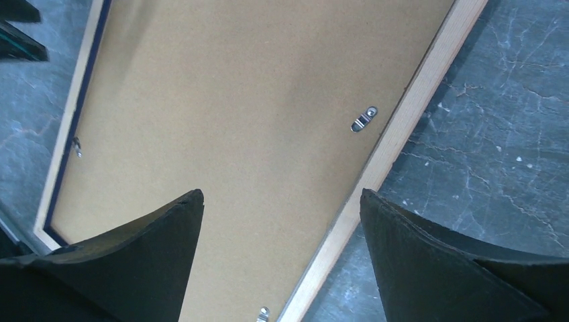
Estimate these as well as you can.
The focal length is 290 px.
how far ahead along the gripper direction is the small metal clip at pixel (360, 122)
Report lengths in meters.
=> about 0.078 m
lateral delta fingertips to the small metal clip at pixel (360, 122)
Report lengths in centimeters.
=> 5.9 cm to the right
